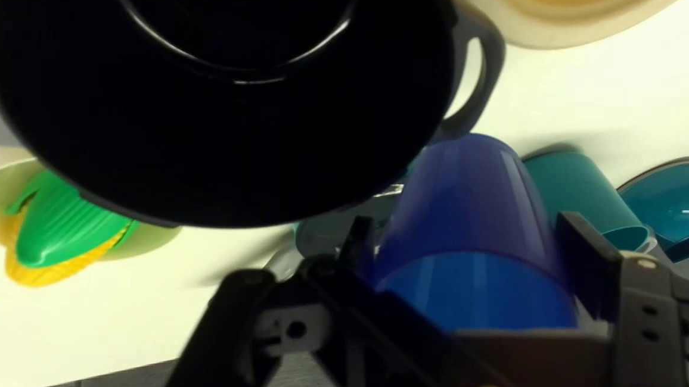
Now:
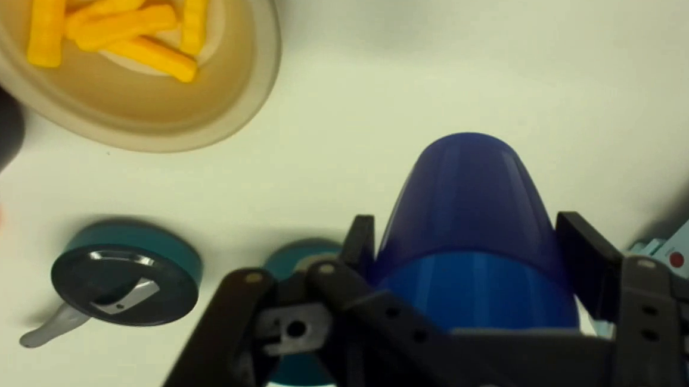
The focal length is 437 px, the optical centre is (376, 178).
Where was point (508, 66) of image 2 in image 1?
out of view
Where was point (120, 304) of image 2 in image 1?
hidden
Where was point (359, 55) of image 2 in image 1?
out of view
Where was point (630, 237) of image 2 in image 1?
out of view
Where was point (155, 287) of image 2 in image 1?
hidden
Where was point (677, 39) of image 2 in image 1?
out of view
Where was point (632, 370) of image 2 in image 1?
on the gripper
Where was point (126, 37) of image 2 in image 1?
out of view
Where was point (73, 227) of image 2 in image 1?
hidden
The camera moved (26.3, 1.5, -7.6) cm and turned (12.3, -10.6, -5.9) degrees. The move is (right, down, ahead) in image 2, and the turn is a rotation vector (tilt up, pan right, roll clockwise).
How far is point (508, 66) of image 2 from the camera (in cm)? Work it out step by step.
Match in image 1: out of view, so can't triangulate
Depth by eye ≈ 29.6 cm
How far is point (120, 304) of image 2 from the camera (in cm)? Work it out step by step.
Match in image 1: hidden, so can't triangulate
Depth by eye ≈ 38.1 cm
